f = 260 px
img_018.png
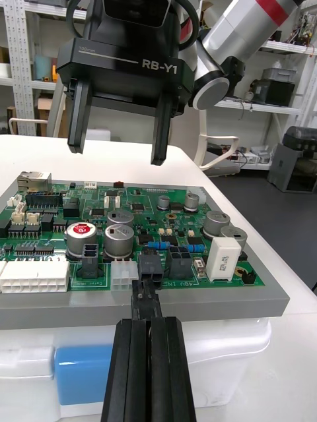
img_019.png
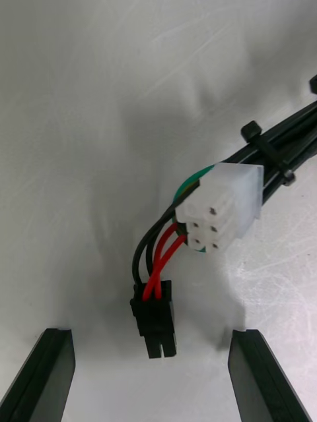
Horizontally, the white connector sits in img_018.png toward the left.
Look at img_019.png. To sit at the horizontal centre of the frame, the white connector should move left.
